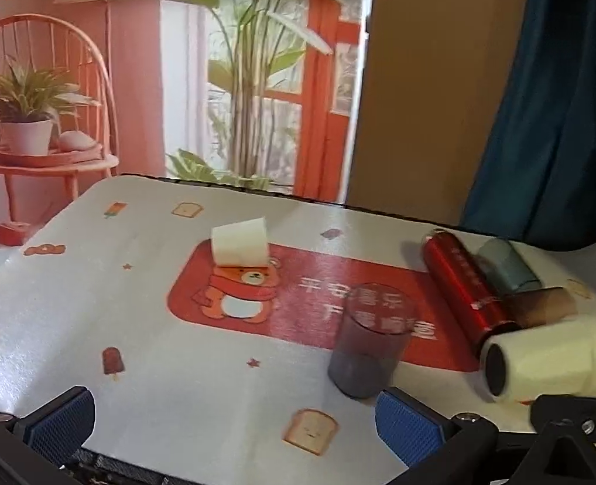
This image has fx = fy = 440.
i need the depth for the big white cup at (550, 355)
A rough figure will do. Don't use digits.
thirty-eight centimetres
i need the depth for the table mat at (181, 359)
A rough figure will do. Don't use digits.
forty-one centimetres
i need the depth for the brown cup at (541, 305)
A rough figure will do. Don't use digits.
forty-seven centimetres
i need the depth for the printed backdrop at (100, 54)
A rough figure will do. Don't use digits.
seventy-seven centimetres
i need the depth for the red bottle at (465, 285)
A rough figure will do. Don't use digits.
forty-nine centimetres
i need the depth for the small white paper cup at (240, 241)
A rough figure will do. Don't use digits.
fifty-two centimetres
What's the camera's distance to the teal cup at (506, 262)? A rough figure will do. Don't use digits.
fifty-five centimetres
Which sits closer to the camera, the spot at (274, 101) or the dark translucent cup at (369, 344), in this frame?
the dark translucent cup at (369, 344)
